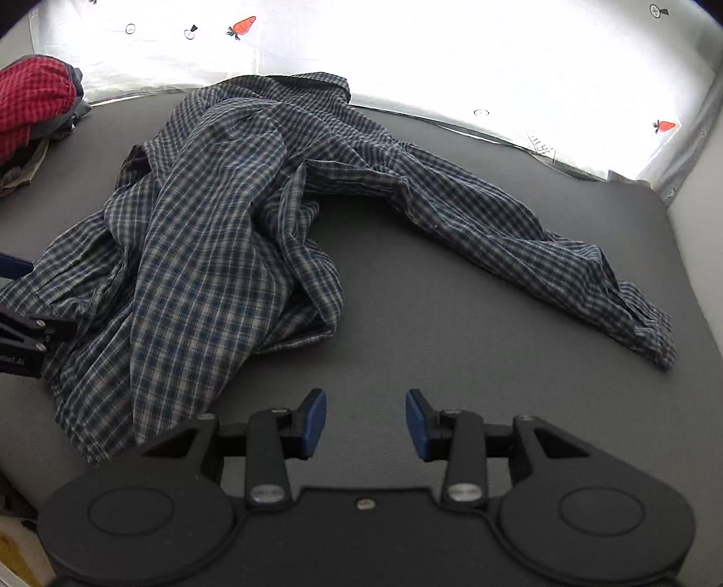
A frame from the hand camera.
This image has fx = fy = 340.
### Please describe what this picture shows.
A dark checked long-sleeved garment lies crumpled on a grey surface in front of a robotic gripper, with a white printed sheet behind it and a red checked fabric item at the left edge.

### What depth does the camera see the worktop located at column 452, row 352 at?
About 27.1 cm from the camera.

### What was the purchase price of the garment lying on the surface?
The photo cannot show its price.

### Which lies at the greater depth: point column 303, row 379 or point column 606, row 217?
Point column 606, row 217 is more distant.

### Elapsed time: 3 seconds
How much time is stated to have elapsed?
3 seconds.

### If you stretched a string from point column 208, row 67 straight to the worktop located at column 452, row 352, how long would it be?
Approximately 68.9 cm.

### Tell which is farther away: point column 487, row 220 or point column 545, row 77.
Point column 545, row 77.

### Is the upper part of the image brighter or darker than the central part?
It is brighter.

